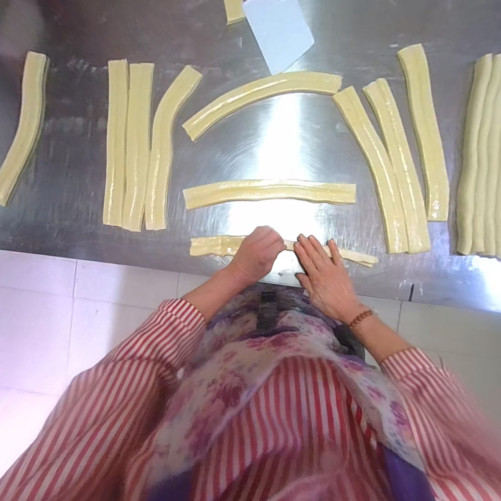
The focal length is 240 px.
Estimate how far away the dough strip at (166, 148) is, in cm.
49.4
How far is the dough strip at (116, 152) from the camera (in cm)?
50.3
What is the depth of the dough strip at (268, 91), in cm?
47.7
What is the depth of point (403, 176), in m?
0.462
